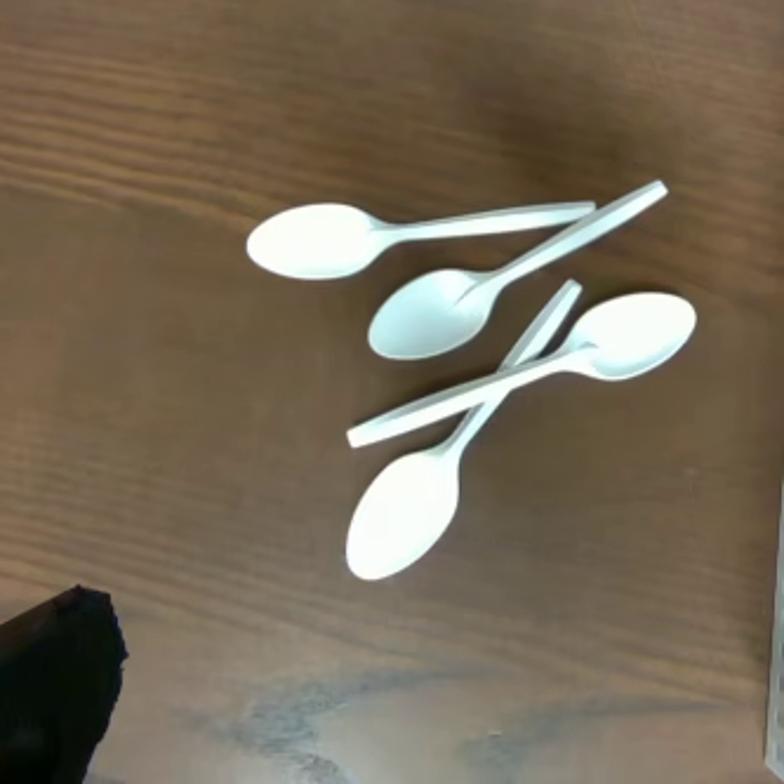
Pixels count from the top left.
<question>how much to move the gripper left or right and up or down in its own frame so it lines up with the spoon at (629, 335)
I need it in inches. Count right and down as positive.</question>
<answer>(3.0, 2.9)</answer>
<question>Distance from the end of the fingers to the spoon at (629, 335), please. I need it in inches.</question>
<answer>10.9</answer>
